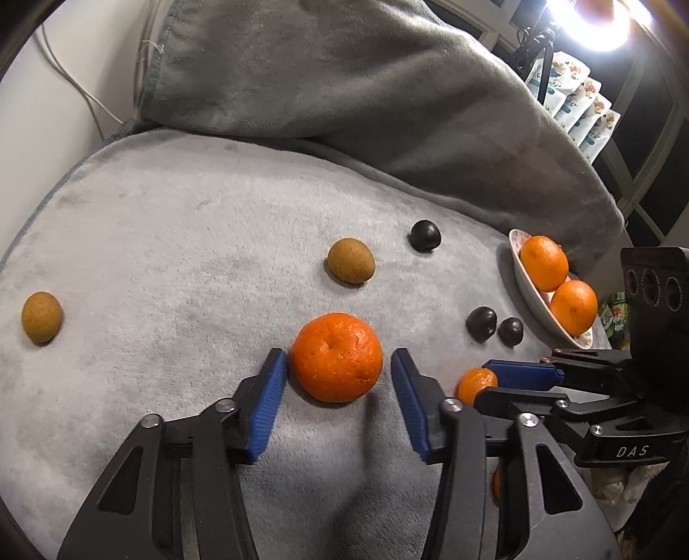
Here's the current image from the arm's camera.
### Camera-to-spot at column 315, row 478 range?
8.9cm

### Is the spot at column 352, row 75 out past 28cm from the camera? True or false?
False

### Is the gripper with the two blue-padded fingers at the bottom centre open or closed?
It is open, with its two fingers apart.

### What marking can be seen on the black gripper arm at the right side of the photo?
It has the letters DAS printed on it in white.

### Which is nearest the camera out of the large tangerine at pixel column 337, row 358 and the blanket at pixel column 172, row 241?
The large tangerine

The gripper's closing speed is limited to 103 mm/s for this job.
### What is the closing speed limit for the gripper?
103 mm/s

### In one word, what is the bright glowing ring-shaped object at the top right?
Lamp

